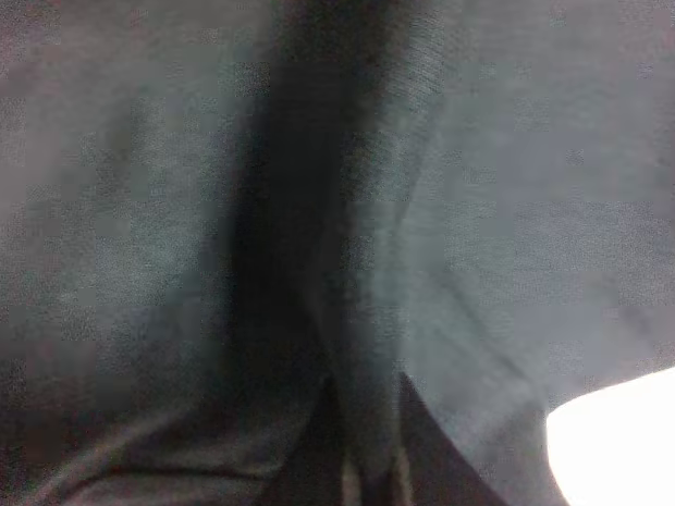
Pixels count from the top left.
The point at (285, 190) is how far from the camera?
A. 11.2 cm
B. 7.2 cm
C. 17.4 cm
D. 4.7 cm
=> A
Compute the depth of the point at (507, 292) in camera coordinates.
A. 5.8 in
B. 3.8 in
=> A
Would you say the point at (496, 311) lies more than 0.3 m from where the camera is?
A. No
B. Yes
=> A
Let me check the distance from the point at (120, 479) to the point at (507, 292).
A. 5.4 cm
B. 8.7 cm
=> B
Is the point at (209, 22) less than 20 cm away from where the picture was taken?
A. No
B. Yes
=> B
